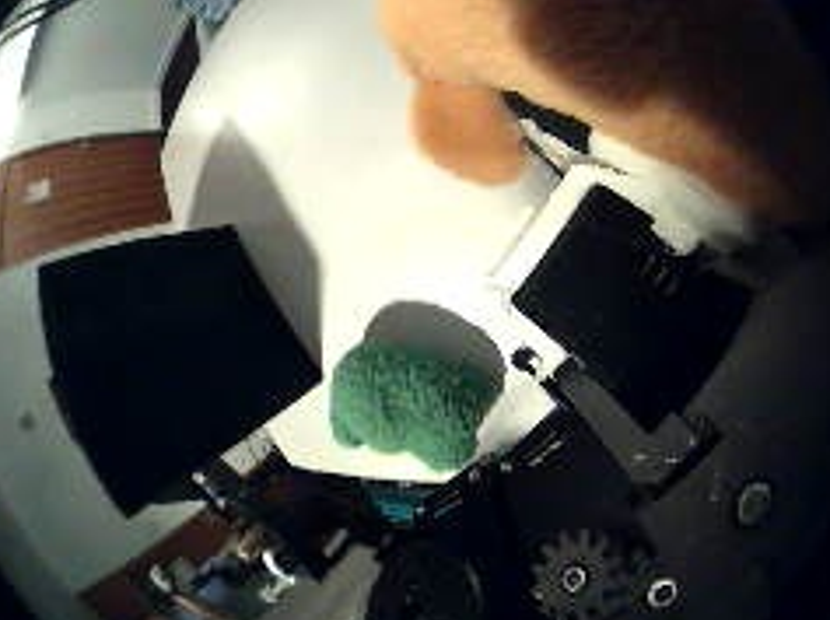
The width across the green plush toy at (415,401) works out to 0.077 metres.
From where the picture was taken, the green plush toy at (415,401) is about 0.180 metres away.
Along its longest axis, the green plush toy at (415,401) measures 0.116 metres.
